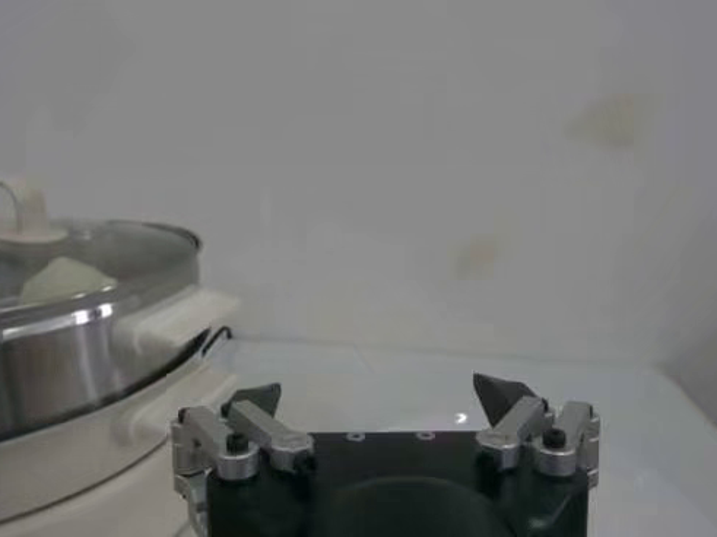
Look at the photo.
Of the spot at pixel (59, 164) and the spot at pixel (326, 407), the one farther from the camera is the spot at pixel (59, 164).
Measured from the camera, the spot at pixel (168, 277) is 33.9 cm away.
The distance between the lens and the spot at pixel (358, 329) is 69.6 cm.
